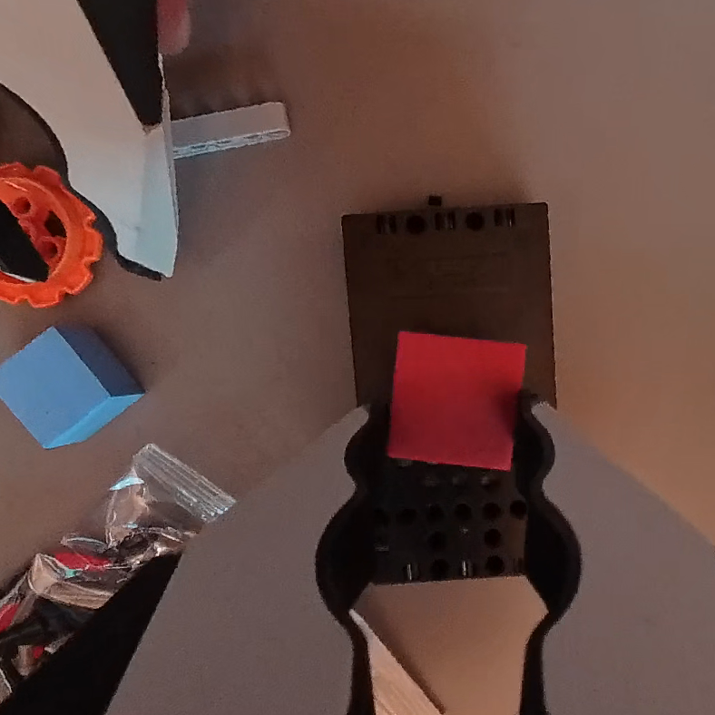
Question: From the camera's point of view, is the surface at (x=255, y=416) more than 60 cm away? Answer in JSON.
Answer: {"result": false}

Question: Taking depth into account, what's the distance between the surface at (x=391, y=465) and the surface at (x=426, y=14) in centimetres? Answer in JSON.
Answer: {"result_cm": 13.2}

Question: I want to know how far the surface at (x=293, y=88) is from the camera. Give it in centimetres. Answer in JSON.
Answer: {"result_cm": 23.7}

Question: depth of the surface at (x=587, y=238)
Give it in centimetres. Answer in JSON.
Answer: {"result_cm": 22.6}

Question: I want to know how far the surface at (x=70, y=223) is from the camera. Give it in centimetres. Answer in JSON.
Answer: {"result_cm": 23.0}

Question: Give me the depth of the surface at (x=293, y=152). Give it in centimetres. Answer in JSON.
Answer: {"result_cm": 23.6}

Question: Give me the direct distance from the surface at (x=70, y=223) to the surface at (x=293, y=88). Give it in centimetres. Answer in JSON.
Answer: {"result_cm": 7.6}

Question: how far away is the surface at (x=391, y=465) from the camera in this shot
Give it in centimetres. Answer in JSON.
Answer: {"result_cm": 20.7}

